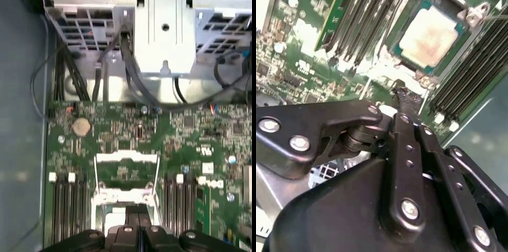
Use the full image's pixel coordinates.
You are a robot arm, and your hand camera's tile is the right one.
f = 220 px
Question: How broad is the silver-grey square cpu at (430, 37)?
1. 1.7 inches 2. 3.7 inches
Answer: 1

